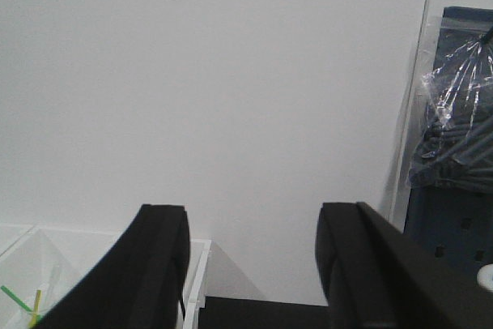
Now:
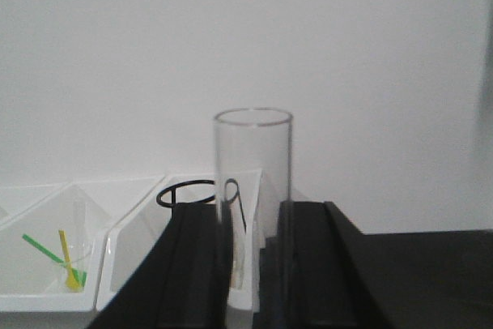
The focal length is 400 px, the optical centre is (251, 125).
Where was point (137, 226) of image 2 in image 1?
hidden
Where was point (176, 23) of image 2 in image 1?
[158, 114]
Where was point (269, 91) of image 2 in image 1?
[223, 180]
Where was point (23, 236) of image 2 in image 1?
[2, 287]
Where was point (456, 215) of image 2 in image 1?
hidden
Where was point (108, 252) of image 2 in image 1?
hidden
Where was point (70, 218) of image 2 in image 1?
[32, 261]
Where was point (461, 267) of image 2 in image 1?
out of view
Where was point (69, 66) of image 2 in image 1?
[54, 130]
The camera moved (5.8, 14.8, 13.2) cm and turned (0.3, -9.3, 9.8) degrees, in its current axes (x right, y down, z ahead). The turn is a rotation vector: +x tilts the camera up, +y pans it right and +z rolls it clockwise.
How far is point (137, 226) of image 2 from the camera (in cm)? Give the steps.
In image 1: hidden, so can't triangulate
Depth ≈ 48.0 cm
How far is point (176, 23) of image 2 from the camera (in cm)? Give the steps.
In image 1: (158, 114)
Lens distortion: small
Without the rotation = (158, 114) rotated by (-0.3, 9.3, -9.8) degrees = (224, 126)
Disparity in y = 126 - 23 = 103 px
Pixels from centre = 126 - 125 = 1 px
Depth = (focal length · move down - pixels from centre · move ahead) / disparity = (400 · 14.8 - 1 · 13.2) / 103 = (5920 - 13.2) / 103 = 5906.8 / 103 = 57.3 cm
